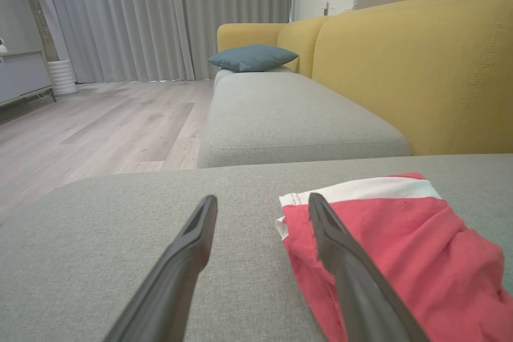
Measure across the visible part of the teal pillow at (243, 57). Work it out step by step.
True size ≈ 66.3 cm
Edge pixels: (207, 59), (297, 56)
Size in the image = sqrt((297 - 207)^2 + (59 - 56)^2) = 90 px
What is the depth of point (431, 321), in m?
0.134
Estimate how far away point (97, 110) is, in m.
2.024
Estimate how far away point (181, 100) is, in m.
2.335
